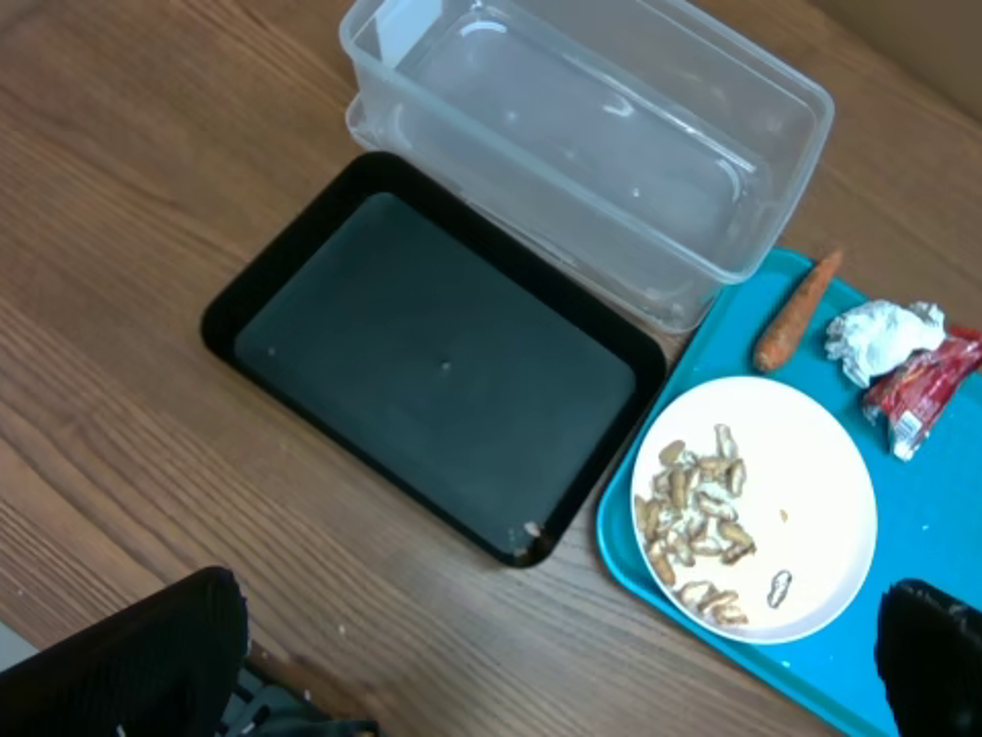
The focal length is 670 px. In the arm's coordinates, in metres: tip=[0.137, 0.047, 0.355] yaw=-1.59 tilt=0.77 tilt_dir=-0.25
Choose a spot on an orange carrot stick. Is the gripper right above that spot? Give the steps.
Orange carrot stick: pixel (778, 344)
Spot straight below the gripper: (442, 577)
Error right in the picture ≈ 0.241 m
Error up in the picture ≈ 0.170 m
Picture right, in the arm's axes = (cos(yaw), sin(yaw)) = (cos(-1.59), sin(-1.59)) = (-0.019, -1.000)
Picture up, in the arm's axes = (-sin(yaw), cos(yaw)) = (1.000, -0.019)
Move = error right × picture right + error up × picture up = 0.241 × (-0.019, -1.000) + 0.170 × (1.000, -0.019) = (0.165, -0.244) m
Target = tip + move = (0.137, 0.047) + (0.165, -0.244) = (0.302, -0.197) m
Length of the move = √(0.165² + (-0.244)²) = 0.295 m
Lined up (within 0.02 m)? 0.295 ≥ 0.02, so no
